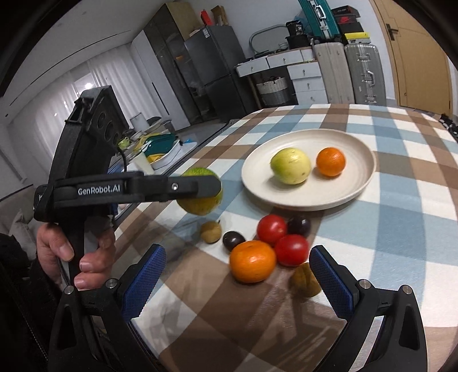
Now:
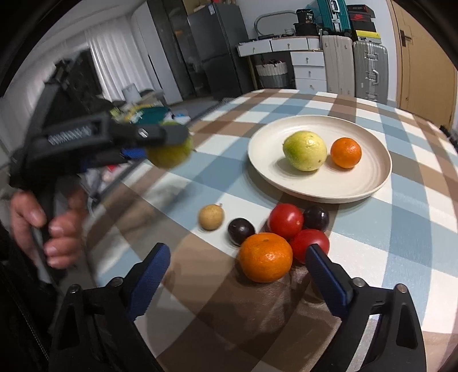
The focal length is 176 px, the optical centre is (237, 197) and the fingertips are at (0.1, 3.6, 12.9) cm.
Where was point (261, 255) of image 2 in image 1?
[244, 257]
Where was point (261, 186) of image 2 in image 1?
[255, 202]
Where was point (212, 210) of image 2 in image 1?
[211, 226]
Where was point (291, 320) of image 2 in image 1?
[278, 317]
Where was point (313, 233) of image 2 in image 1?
[294, 238]
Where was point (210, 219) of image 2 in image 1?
[209, 233]
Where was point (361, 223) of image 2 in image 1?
[346, 226]
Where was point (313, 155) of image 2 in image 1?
[295, 169]
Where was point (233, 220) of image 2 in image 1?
[225, 233]
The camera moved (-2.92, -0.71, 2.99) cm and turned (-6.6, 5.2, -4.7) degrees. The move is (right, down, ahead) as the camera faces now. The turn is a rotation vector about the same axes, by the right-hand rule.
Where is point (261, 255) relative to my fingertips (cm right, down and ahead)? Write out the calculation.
In image 1: (244, 257)
Lens distortion: small
Without the rotation = (244, 257) rotated by (6.6, -5.2, 4.7) degrees = (224, 235)
Disparity in x = 224 - 261 = -37 px
Pixels from centre = 224 - 237 = -13 px
Depth = (focal length · move right - pixels from centre · move ahead) / disparity = (176 · (-2.92) - (-13) · 2.99) / (-37) = (-513.92 - (-38.87)) / (-37) = -475.05 / (-37) = 12.8 cm
Right of the camera = (x - centre x) · depth / focal length = (261 - 237) · 12.8 / 176 = 1.7 cm
Down from the camera = (y - centre y) · depth / focal length = (255 - 197) · 12.8 / 176 = 4.2 cm
From the fingertips = (right, down, depth) - fingertips = (1.7, 4.2, 12.8) - (0.1, 3.6, 12.9) = (1.6, 0.6, -0.1) cm
Between the fingers? yes
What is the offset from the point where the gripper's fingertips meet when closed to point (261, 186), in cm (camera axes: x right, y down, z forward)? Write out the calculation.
In image 1: (255, 202)
Lens distortion: small
Without the rotation = (255, 202) rotated by (6.6, -5.2, 4.7) degrees = (239, 183)
Disparity in x = 239 - 261 = -22 px
Pixels from centre = 239 - 237 = 2 px
Depth = (focal length · move right - pixels from centre · move ahead) / disparity = (176 · (-2.92) - 2 · 2.99) / (-22) = (-513.92 - 5.98) / (-22) = -519.9 / (-22) = 23.6 cm
Right of the camera = (x - centre x) · depth / focal length = (261 - 237) · 23.6 / 176 = 3.2 cm
Down from the camera = (y - centre y) · depth / focal length = (186 - 197) · 23.6 / 176 = -1.5 cm
From the fingertips = (right, down, depth) - fingertips = (3.2, -1.5, 23.6) - (0.1, 3.6, 12.9) = (3.1, -5.1, 10.7) cm
Between the fingers? no
